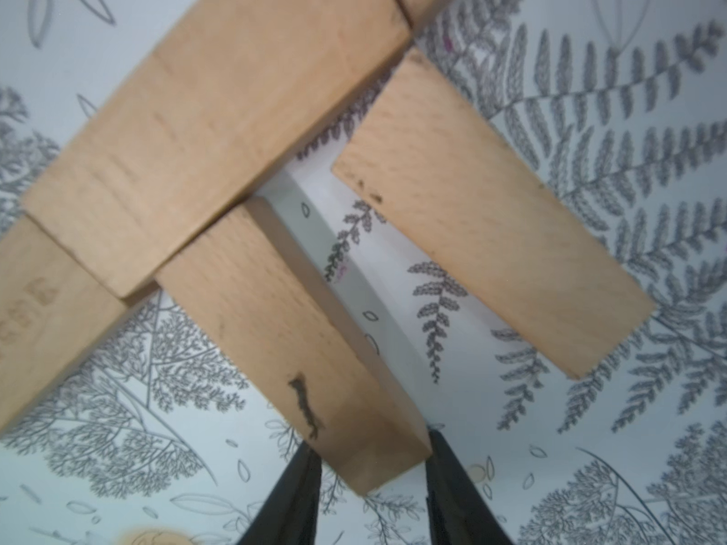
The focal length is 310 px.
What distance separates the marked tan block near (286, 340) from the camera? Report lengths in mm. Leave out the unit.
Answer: 70
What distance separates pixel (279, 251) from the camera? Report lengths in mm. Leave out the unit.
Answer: 66
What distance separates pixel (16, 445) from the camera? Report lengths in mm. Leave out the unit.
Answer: 95
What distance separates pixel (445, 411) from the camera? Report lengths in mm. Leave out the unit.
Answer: 95
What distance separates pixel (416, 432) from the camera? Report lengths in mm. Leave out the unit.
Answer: 80
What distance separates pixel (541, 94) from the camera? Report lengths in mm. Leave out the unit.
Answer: 68
